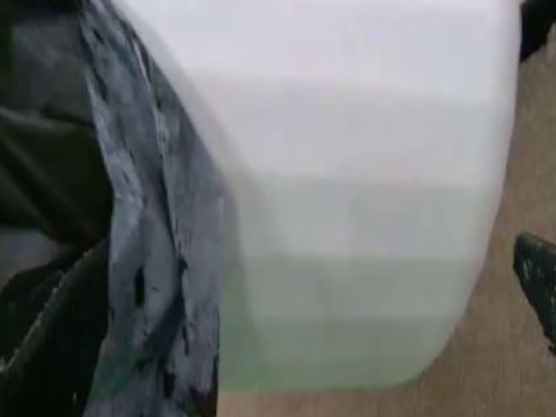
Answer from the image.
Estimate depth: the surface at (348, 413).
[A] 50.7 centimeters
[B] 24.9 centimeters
A

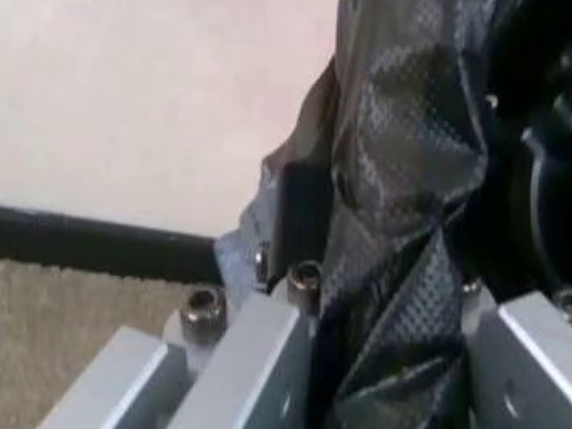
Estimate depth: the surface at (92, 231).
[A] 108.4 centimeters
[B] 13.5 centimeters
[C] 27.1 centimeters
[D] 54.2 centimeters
D

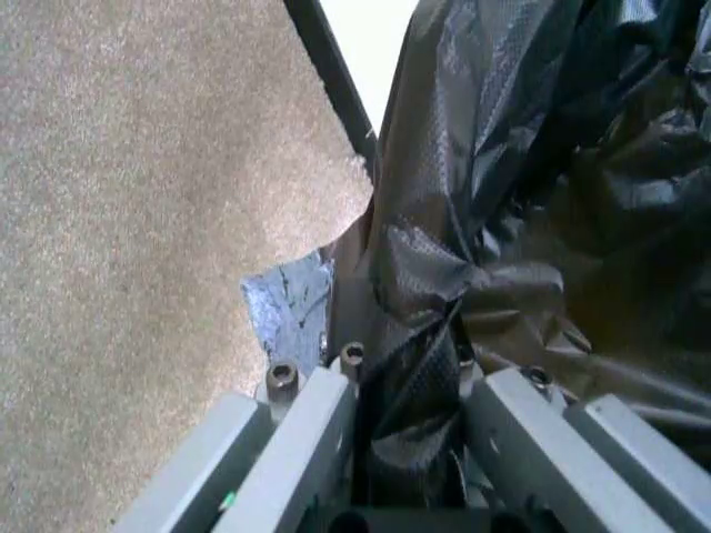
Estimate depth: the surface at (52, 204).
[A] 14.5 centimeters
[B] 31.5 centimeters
B

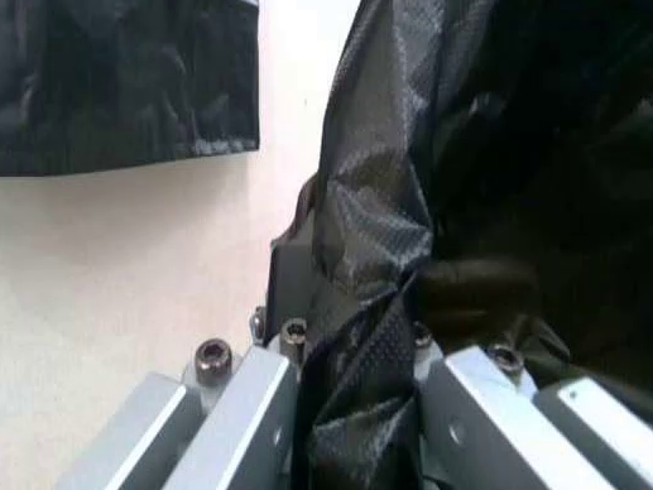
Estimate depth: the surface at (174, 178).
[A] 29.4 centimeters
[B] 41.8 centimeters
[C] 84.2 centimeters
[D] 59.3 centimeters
B

